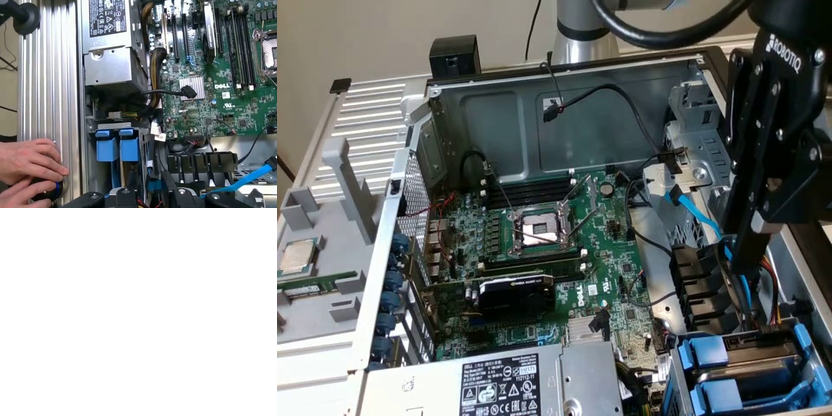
Tell me the distance between the power supply seen at (110, 43) and the spot at pixel (169, 182).
A: 0.60 metres
B: 0.34 metres
C: 0.19 metres
Answer: C
More than 0.44 metres between the camera and the spot at pixel (132, 6)?
A: Yes
B: No
Answer: B
What's the as-the-crow-flies distance from the spot at pixel (132, 6) to the spot at pixel (131, 159)?
A: 0.11 metres
B: 0.06 metres
C: 0.21 metres
Answer: C
